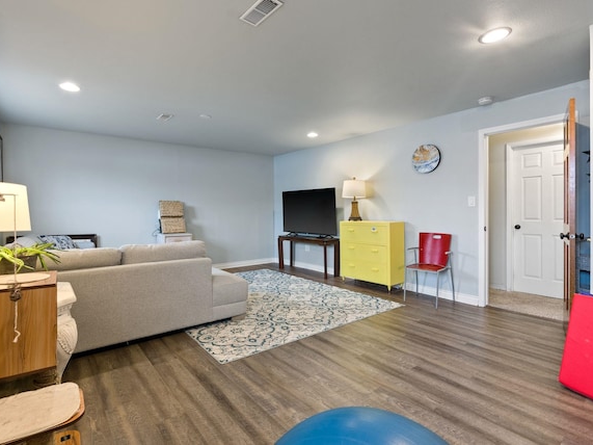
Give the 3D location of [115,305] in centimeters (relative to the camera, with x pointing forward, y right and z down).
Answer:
(254, -148, 68)

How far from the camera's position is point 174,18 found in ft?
6.45

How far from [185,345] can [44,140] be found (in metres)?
4.02

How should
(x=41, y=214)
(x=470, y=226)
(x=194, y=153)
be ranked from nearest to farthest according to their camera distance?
(x=470, y=226) → (x=41, y=214) → (x=194, y=153)

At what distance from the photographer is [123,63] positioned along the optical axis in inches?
100

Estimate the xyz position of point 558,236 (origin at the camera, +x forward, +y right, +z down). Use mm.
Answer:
(3983, 3354, 180)

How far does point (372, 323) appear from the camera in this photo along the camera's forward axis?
3.13 m

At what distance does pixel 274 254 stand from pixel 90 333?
477cm

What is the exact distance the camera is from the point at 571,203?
2548 millimetres

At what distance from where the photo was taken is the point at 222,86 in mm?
3046

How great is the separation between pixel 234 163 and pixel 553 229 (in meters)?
5.36

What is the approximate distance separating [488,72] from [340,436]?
3.09 meters

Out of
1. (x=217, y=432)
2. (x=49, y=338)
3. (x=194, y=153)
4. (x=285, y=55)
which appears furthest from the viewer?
(x=194, y=153)

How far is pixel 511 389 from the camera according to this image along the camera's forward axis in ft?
6.46

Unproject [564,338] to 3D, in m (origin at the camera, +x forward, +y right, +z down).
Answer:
(2.73, 2.35, 1.02)

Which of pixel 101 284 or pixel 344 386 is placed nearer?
pixel 344 386

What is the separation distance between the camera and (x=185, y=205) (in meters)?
5.84

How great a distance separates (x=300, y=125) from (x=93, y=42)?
8.74ft

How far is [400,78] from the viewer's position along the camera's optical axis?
2871mm

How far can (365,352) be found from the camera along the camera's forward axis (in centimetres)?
250

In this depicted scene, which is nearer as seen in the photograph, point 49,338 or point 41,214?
point 49,338

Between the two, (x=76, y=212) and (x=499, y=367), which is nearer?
(x=499, y=367)

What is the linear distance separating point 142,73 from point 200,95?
0.64 metres
